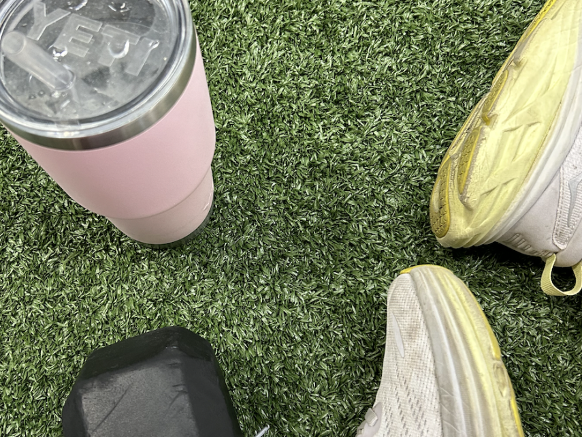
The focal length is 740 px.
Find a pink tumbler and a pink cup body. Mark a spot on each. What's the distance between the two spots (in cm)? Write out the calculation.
Pink tumbler: pixel (101, 79), depth ≈ 35.1 cm
Pink cup body: pixel (146, 171), depth ≈ 37.2 cm
Gap in the image plane ≈ 4.5 cm
Depth gap = 37.2 − 35.1 = 2.1 cm
Distance = √(gap in the image plane² + depth gap²) = √(4.5² + 2.1²) = 5.0 cm
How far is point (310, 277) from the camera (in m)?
0.524
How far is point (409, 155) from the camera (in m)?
0.541
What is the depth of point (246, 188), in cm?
54.1
